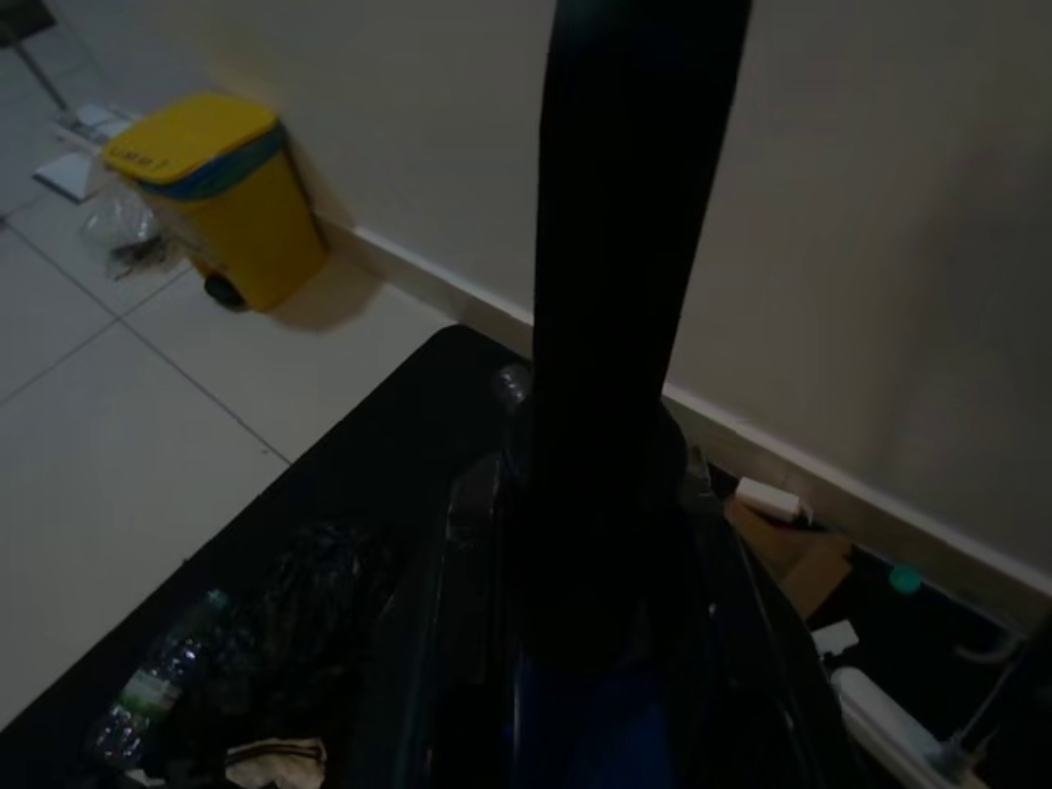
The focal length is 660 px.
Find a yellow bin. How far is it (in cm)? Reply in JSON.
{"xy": [206, 160], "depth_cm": 82.6}
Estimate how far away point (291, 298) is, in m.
1.000
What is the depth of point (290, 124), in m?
0.880
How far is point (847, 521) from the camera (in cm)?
65.9
